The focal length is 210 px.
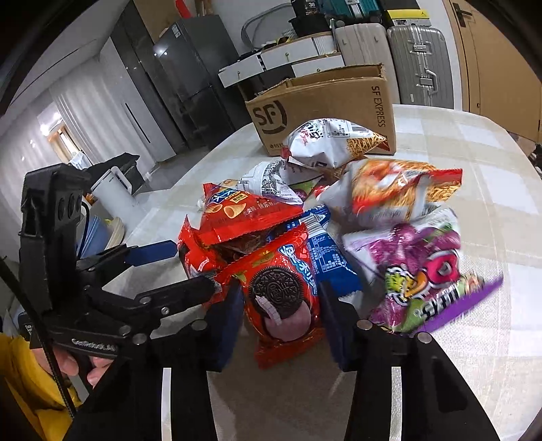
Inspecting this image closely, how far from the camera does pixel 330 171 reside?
0.188 metres

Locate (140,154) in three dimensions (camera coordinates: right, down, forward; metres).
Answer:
(-2.379, -1.365, 2.740)

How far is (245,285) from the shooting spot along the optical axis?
11.7cm

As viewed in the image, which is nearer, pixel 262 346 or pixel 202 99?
pixel 262 346

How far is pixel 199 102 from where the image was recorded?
165.4 cm

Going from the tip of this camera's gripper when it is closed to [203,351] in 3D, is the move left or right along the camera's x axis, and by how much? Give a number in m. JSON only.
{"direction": "left", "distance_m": 0.031}

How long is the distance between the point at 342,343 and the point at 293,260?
0.060 meters

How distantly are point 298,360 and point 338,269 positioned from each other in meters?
0.067

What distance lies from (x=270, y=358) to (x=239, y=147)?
0.435m

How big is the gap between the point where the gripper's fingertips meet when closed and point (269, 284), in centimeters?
1.8

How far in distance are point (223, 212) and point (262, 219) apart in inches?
1.16

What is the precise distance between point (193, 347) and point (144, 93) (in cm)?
311.9

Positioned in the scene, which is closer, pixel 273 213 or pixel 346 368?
pixel 346 368

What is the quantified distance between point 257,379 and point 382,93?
0.287 metres

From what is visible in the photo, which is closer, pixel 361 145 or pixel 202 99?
pixel 361 145

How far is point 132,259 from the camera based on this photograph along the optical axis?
0.552 ft

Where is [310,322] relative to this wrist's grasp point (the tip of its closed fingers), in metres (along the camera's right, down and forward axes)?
(0.016, 0.013, -0.019)

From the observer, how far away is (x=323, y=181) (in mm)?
214

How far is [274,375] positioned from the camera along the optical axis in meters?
0.114

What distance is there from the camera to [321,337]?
116 mm

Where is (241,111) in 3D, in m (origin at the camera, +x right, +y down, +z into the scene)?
(-0.374, -1.172, 1.693)

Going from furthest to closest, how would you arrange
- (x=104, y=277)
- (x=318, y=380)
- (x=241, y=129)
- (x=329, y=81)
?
(x=241, y=129) → (x=329, y=81) → (x=104, y=277) → (x=318, y=380)

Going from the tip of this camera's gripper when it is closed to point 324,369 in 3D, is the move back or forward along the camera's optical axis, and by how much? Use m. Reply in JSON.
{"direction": "back", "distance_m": 0.022}

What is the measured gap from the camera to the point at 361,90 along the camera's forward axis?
0.178 meters

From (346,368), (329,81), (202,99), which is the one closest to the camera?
(346,368)

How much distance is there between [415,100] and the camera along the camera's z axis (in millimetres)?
852

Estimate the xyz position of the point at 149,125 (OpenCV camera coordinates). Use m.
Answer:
(-1.943, -1.629, 2.294)
